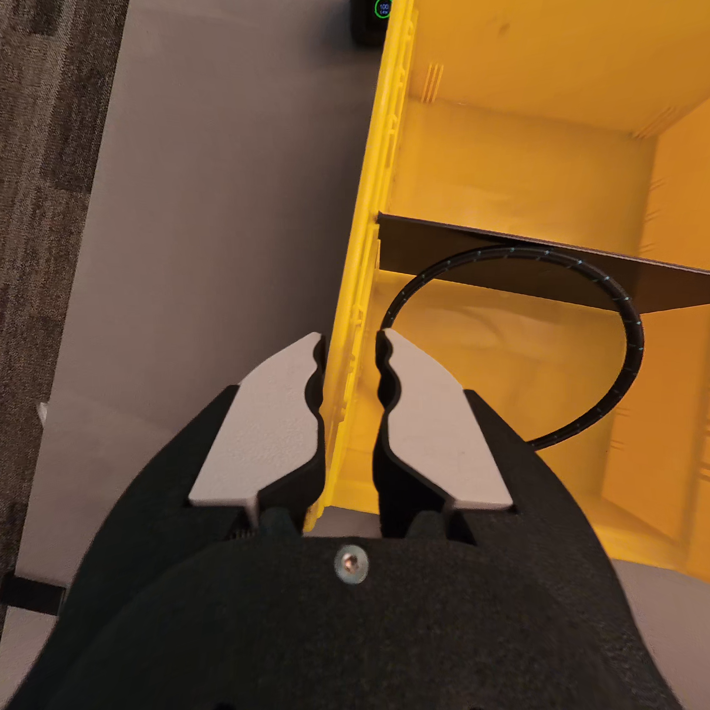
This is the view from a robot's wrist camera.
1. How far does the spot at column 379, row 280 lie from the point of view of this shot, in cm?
approximately 21.0 centimeters
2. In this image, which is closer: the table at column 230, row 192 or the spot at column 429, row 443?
the spot at column 429, row 443
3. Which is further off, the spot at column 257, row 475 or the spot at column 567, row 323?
the spot at column 567, row 323
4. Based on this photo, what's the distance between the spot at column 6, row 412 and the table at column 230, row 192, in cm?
approximately 128.4 centimeters
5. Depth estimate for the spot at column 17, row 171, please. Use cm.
approximately 96.9 centimeters
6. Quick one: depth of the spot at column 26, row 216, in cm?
approximately 96.4 centimeters
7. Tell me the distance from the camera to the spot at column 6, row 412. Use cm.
approximately 94.6 centimeters
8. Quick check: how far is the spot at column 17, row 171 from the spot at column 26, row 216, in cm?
approximately 15.3 centimeters
